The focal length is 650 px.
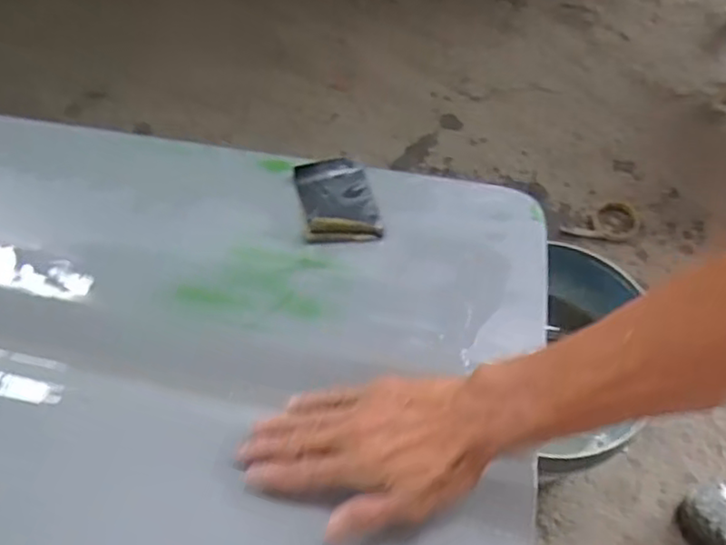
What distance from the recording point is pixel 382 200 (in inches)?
24.28

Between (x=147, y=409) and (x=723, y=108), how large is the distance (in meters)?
1.383

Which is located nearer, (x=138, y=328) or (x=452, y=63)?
(x=138, y=328)

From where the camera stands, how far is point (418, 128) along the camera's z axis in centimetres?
139.4

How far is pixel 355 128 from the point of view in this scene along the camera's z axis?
1.385 meters

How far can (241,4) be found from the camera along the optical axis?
4.996 feet

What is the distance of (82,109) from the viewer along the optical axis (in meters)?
1.369

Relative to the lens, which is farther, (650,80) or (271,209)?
(650,80)

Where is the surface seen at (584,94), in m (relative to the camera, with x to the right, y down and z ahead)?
(0.482, -0.387, 1.420)

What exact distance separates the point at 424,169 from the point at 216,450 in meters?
0.941

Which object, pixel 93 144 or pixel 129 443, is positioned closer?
pixel 129 443

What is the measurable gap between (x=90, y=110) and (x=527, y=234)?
1.107 metres

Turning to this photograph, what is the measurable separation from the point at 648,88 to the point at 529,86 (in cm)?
26.1

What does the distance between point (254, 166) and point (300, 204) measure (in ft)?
0.258

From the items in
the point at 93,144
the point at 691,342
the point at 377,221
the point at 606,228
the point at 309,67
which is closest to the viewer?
the point at 691,342

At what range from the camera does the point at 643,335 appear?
35.0 centimetres

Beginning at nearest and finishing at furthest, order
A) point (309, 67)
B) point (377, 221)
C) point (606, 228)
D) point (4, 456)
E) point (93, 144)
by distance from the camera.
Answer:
1. point (4, 456)
2. point (377, 221)
3. point (93, 144)
4. point (606, 228)
5. point (309, 67)

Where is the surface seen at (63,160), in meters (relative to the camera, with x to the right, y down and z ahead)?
(-0.309, -0.115, 0.673)

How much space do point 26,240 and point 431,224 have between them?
14.80 inches

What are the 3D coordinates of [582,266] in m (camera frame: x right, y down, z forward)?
(0.299, -0.008, 0.891)

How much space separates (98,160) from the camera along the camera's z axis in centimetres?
67.6

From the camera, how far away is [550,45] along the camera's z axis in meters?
1.458

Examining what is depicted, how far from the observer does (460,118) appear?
1394 millimetres
